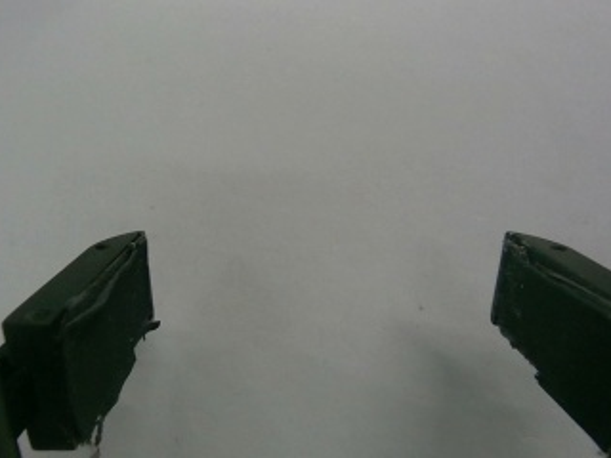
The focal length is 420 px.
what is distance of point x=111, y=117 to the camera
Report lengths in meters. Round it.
0.17 meters

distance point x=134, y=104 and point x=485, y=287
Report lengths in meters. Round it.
0.16 meters

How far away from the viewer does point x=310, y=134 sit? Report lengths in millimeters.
180 millimeters

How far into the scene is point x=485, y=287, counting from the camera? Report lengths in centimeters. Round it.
15 centimeters

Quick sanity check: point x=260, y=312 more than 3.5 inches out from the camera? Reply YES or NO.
YES

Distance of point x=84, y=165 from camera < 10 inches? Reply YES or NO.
YES

